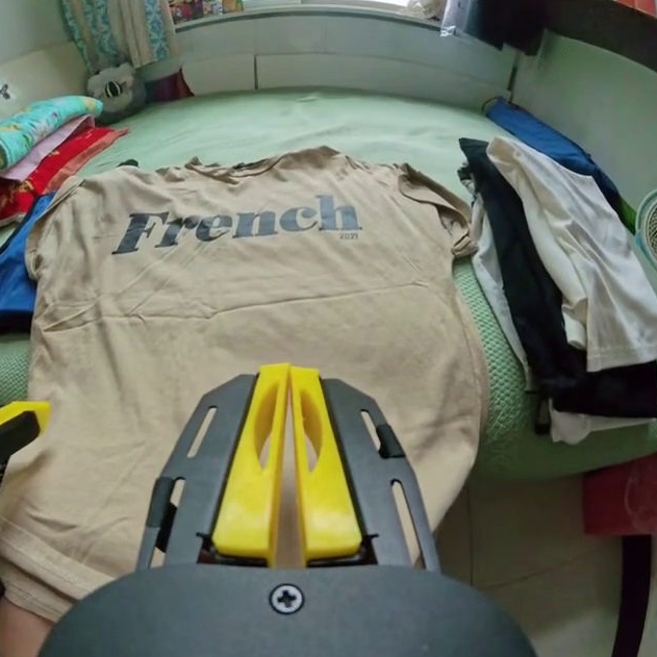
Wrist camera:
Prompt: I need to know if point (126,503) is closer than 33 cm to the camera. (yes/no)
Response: Yes

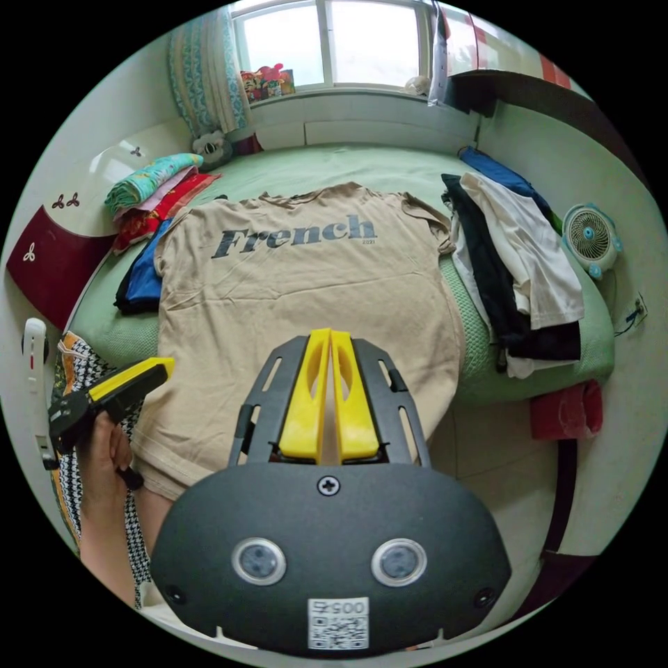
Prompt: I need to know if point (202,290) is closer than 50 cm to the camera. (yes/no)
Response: Yes

